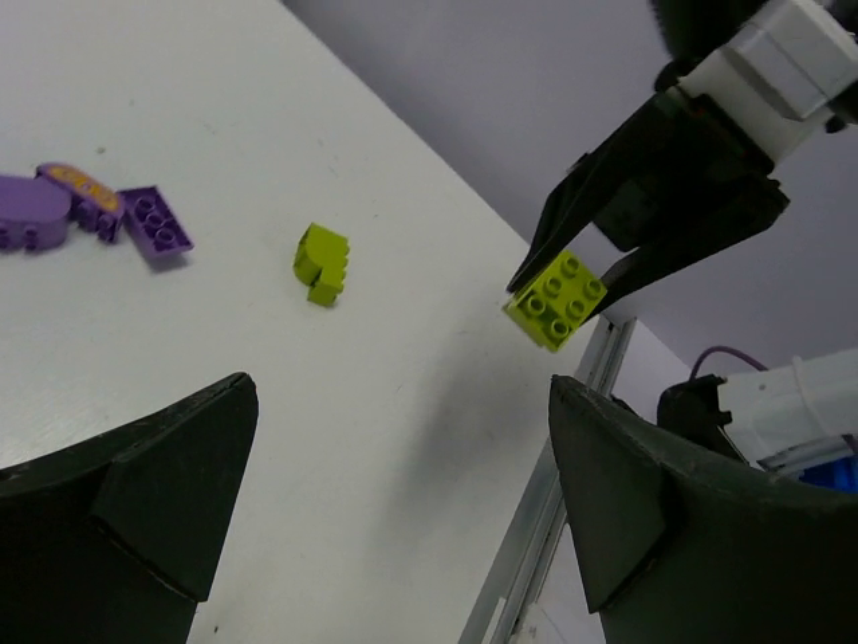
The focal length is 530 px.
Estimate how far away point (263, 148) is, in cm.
55.0
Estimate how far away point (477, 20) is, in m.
0.67
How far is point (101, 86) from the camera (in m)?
0.47
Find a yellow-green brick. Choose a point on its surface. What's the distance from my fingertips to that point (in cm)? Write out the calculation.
Where the fingertips would meet: at (400, 386), depth: about 14.9 cm
Yellow-green brick: at (557, 297), depth: about 27.1 cm
Forward = object depth - fingertip depth = 27.1 - 14.9 = 12.2 cm
Right of the fingertips: about 7.6 cm
Down from the fingertips: about -3.2 cm
Straight-line distance = sqrt(forward^2 + right^2 + down^2) = sqrt(12.2^2 + 7.6^2 + (-3.2)^2) = 14.7 cm
